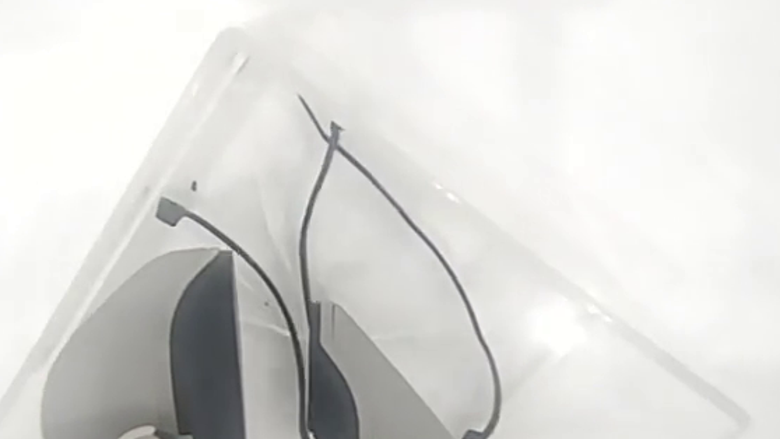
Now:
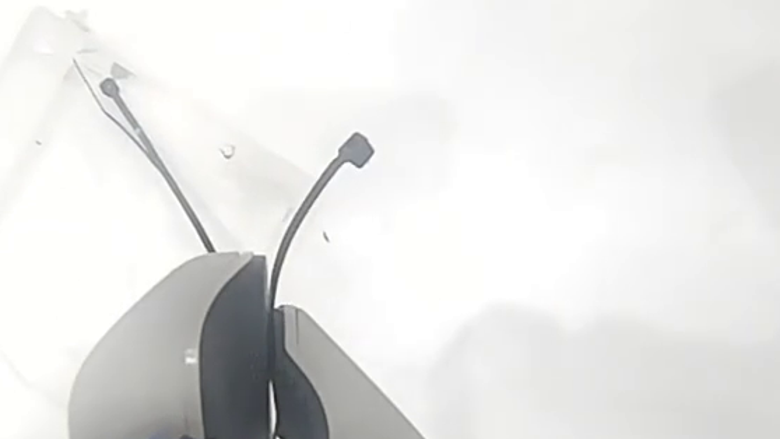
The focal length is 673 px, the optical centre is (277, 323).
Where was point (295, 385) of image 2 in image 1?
moved
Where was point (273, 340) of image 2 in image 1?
moved
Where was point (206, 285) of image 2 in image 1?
moved
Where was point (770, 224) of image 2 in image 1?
out of view
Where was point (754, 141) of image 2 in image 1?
out of view
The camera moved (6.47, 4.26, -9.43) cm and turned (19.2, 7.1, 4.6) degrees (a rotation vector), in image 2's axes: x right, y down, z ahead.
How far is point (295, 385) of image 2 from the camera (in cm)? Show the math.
In image 1: it moved, so can't triangulate
Estimated depth ≈ 11.3 cm
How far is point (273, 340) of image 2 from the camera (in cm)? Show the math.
In image 1: it moved, so can't triangulate
Estimated depth ≈ 12.0 cm
